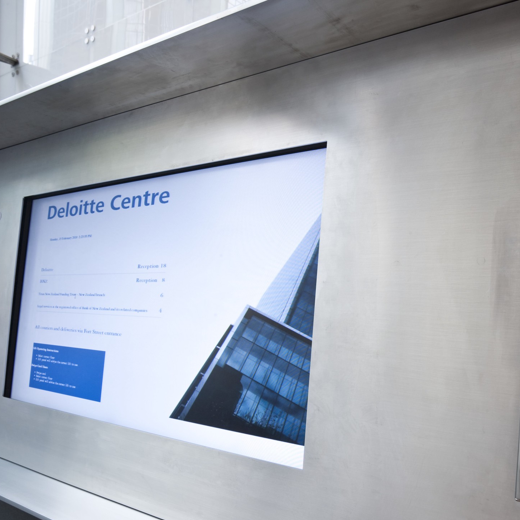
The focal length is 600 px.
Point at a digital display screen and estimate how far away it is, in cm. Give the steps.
Location: (179, 304)
Endpoints: (14, 343), (316, 269)
Size in the image = √((316 - 14)² + (343 - 269)²) = 311 px
True size ≈ 45.6 cm
Depth = focal length · true size / size in the image = 600 · 45.6 / 311 = 88.0 cm
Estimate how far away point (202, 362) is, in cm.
84.3
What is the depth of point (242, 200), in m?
0.830
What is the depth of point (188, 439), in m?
0.841
